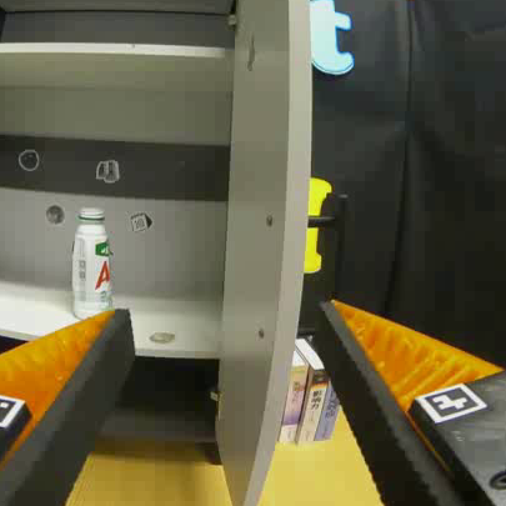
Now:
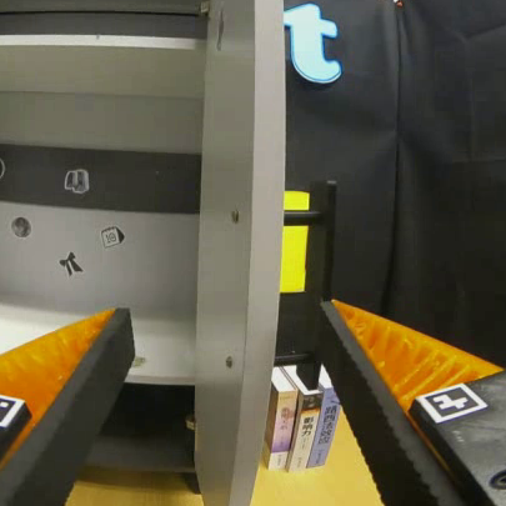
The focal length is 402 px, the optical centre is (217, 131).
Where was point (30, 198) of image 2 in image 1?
[63, 187]
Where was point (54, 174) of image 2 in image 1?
[86, 165]
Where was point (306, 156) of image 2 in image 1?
[321, 147]
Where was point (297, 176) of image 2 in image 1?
[317, 172]
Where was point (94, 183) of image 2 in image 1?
[124, 172]
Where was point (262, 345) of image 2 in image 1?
[291, 318]
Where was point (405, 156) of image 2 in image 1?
[413, 147]
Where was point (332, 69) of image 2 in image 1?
[346, 61]
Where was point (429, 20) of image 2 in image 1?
[439, 14]
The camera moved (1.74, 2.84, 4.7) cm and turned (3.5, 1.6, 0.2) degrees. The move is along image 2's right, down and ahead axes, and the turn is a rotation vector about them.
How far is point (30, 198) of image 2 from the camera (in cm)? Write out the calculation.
In image 1: (63, 187)
Lens distortion: too large to triangulate
Depth by eye: about 57.1 cm
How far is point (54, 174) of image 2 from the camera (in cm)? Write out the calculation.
In image 1: (86, 165)
Lens distortion: too large to triangulate
Depth by eye: about 58.3 cm
